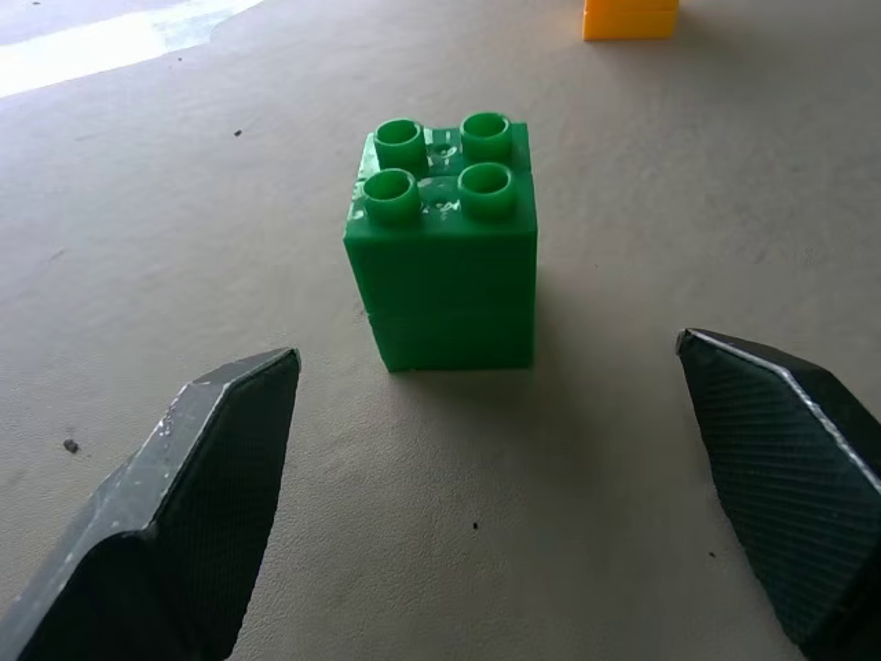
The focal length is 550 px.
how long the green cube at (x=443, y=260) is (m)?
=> 0.048 m
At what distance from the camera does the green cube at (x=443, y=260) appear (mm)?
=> 93 mm
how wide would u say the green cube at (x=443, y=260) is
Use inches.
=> 1.2 in
